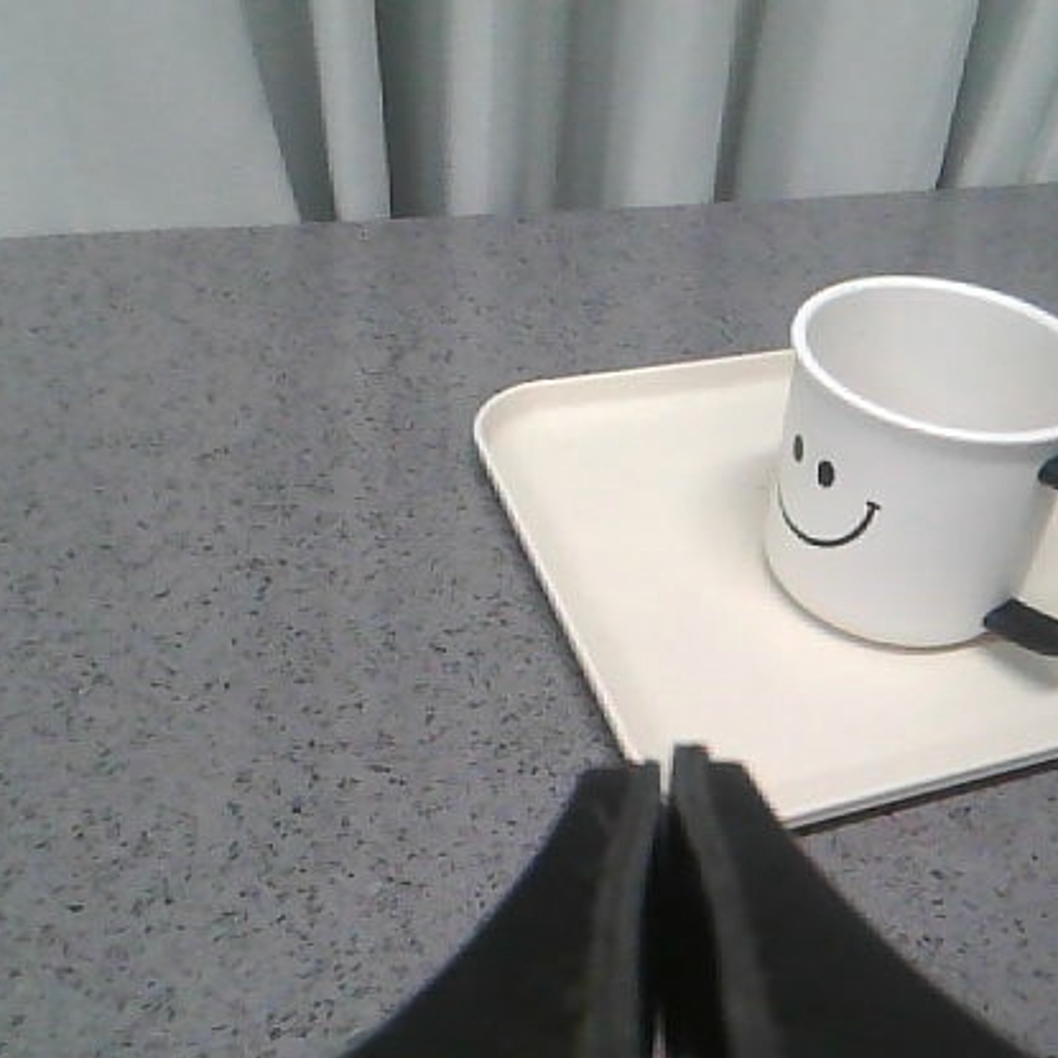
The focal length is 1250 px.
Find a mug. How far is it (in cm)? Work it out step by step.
Location: (855, 536)
Edges: (941, 643), (992, 292)
Span in the image = √((992 − 941)² + (643 − 292)²) = 355 px
Real span ≈ 11.2 cm
Depth = focal length × real span / span in the image = 1250 × 11.2 / 355 = 39.4 cm
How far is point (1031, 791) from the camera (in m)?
0.352
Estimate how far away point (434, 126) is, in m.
0.607
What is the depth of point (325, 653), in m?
0.367
